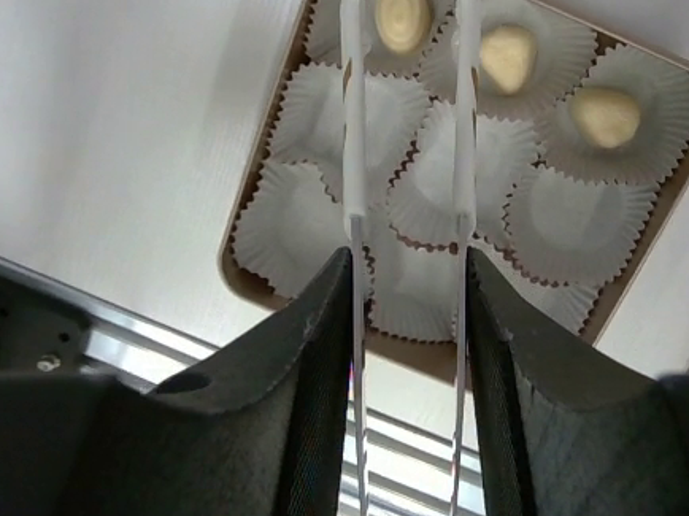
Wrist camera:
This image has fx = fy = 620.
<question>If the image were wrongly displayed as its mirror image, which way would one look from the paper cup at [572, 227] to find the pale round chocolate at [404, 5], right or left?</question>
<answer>right</answer>
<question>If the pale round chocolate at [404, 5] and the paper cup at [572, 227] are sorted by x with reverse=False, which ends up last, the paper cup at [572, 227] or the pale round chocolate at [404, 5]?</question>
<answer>the paper cup</answer>
